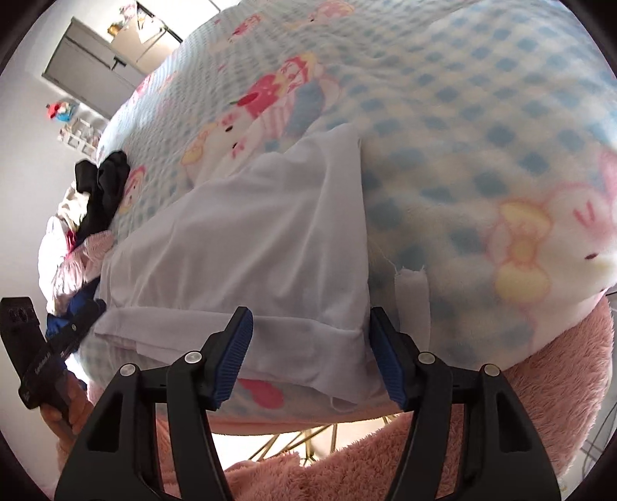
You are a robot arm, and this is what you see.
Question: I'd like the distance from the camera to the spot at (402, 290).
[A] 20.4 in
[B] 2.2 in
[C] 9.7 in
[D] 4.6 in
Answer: [D] 4.6 in

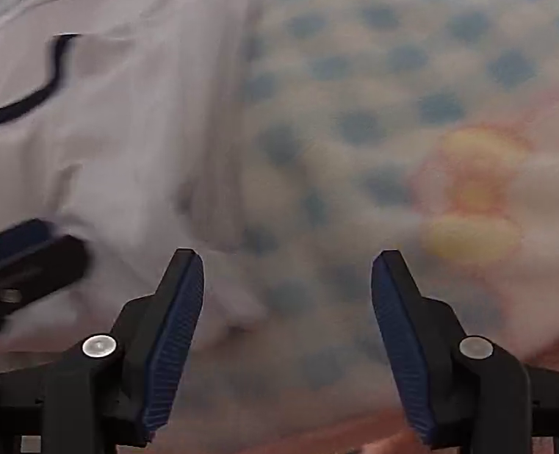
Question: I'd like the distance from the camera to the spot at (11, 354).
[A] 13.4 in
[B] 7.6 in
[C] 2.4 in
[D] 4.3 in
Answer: [B] 7.6 in

